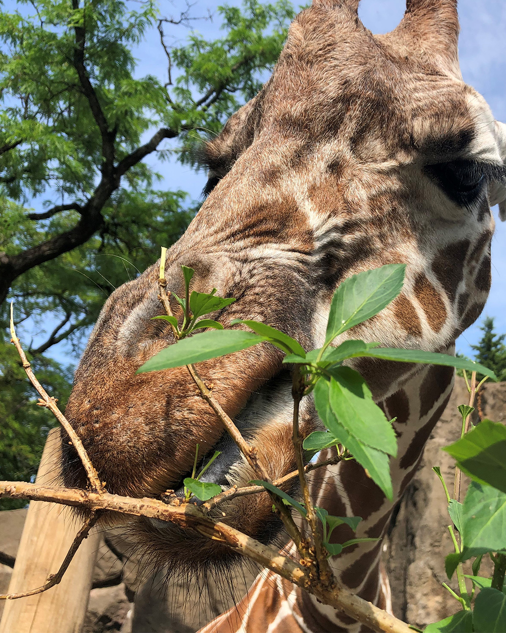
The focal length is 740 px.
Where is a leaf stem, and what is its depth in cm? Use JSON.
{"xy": [305, 486], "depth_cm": 44.0}
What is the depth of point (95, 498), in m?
0.532
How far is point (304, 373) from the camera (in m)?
0.425
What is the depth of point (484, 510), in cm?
40.4
